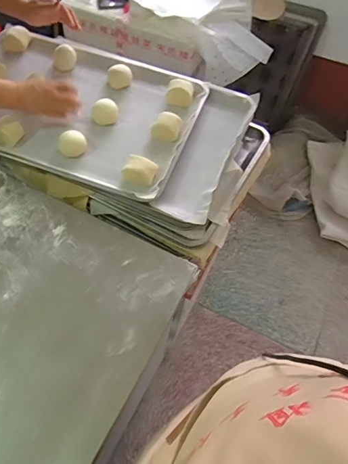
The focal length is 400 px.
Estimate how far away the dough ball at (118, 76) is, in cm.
99.2
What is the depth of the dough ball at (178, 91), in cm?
96.0
